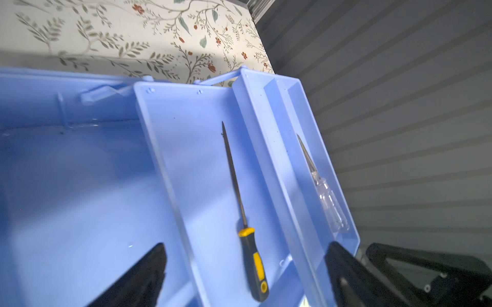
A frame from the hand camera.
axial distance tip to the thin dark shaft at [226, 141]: 12 cm
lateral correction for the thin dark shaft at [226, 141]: left
